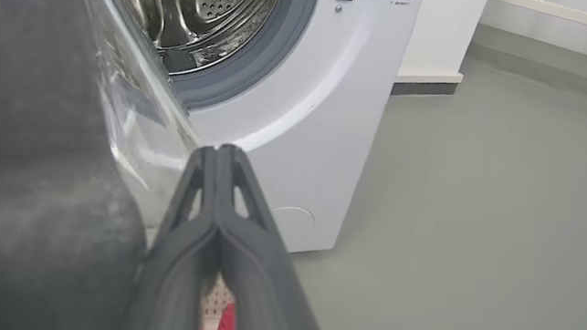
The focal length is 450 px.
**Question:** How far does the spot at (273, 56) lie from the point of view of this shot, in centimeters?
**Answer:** about 55.8 cm

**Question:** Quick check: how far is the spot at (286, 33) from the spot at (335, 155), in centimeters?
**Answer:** about 20.7 cm

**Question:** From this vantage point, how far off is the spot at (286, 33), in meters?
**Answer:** about 0.544 m

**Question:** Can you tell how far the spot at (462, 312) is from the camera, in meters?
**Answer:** about 0.809 m

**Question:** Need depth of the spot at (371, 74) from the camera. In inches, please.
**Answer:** about 23.4 in

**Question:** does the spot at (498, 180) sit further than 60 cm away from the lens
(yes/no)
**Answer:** yes

